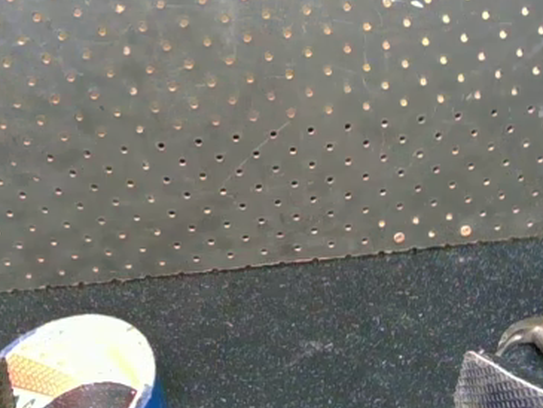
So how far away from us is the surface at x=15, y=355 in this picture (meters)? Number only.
0.246
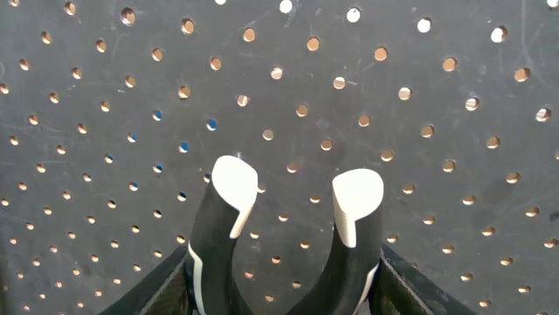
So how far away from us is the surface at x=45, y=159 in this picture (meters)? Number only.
0.144
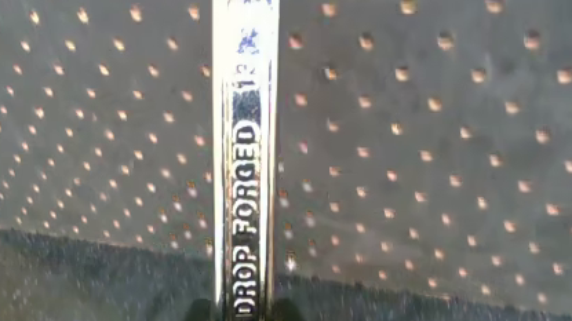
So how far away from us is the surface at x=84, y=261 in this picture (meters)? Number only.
0.295
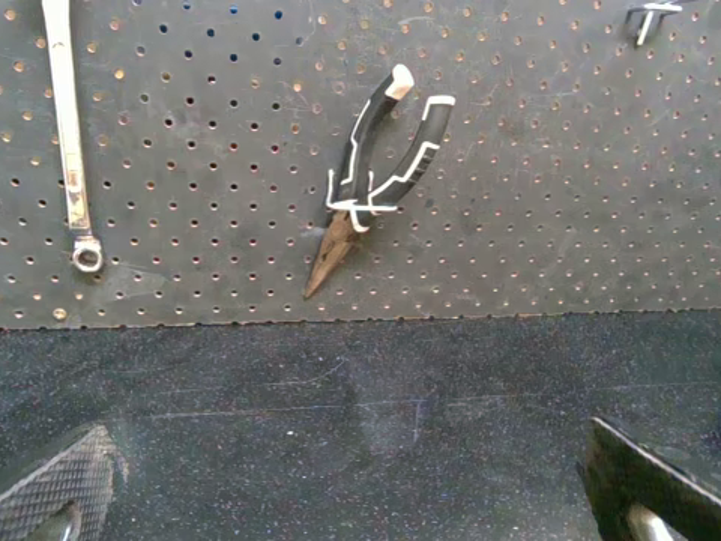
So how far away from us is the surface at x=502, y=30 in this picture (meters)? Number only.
0.315
